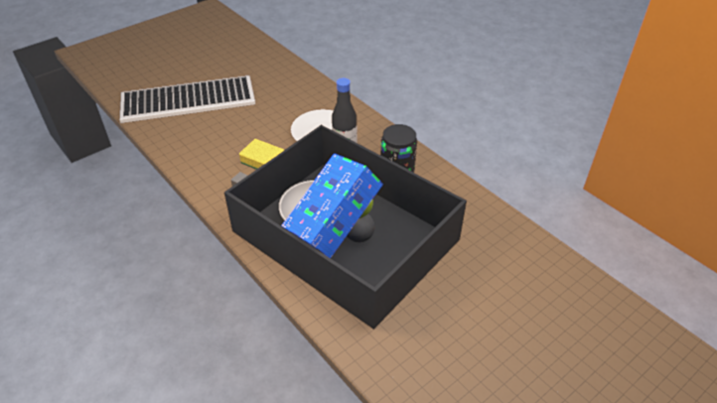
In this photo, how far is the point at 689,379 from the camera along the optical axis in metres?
1.081

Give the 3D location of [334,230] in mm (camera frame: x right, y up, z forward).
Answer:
(-46, -55, 1148)

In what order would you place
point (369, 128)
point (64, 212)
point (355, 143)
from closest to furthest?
point (355, 143) → point (369, 128) → point (64, 212)

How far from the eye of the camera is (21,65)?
2.274 m

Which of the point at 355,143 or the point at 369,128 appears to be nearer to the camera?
the point at 355,143

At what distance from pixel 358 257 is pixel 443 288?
0.623 feet

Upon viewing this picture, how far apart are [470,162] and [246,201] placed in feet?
4.404

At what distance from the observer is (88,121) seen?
7.859ft

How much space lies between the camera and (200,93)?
1.690 metres

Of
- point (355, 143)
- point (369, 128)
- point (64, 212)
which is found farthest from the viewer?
point (64, 212)

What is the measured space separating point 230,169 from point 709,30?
1.375m

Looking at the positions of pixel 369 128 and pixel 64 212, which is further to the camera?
pixel 64 212

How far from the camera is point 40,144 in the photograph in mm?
2537

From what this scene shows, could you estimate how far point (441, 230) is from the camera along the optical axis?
3.933 feet

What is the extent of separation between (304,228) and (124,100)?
2.661 ft

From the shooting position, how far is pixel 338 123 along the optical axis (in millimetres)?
1393

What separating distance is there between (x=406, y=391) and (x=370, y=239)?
14.22 inches

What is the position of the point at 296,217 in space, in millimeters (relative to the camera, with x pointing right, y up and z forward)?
(-121, -32, 1183)

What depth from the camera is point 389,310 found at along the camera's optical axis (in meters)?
1.174

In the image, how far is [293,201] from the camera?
136.8 centimetres

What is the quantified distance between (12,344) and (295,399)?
895 millimetres

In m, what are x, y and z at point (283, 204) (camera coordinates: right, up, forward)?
(-0.165, -0.008, 1.340)
